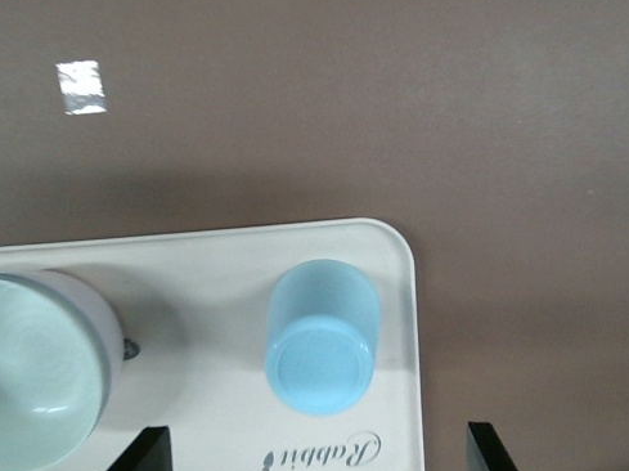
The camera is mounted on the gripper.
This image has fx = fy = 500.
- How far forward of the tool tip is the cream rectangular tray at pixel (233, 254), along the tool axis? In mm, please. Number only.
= 167
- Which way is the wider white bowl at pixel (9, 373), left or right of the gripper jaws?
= left
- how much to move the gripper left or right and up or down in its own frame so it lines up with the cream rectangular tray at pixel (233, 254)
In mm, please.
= left: 68, up: 42
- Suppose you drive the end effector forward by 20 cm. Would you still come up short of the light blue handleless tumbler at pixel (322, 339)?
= No.
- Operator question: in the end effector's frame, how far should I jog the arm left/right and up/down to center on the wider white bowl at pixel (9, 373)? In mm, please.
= left: 213, down: 35
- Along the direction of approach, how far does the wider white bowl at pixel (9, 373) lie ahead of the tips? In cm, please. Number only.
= 15.4
